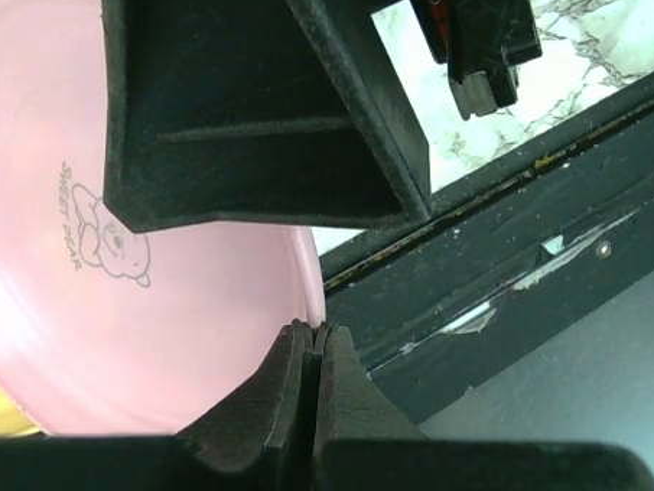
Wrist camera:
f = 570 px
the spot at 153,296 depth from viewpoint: 19.1 centimeters
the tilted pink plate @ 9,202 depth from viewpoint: 21.7 centimeters
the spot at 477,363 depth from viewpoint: 39.0 centimeters
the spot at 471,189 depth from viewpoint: 35.2 centimeters
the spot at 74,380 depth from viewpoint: 21.8 centimeters
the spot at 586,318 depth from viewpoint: 41.6 centimeters
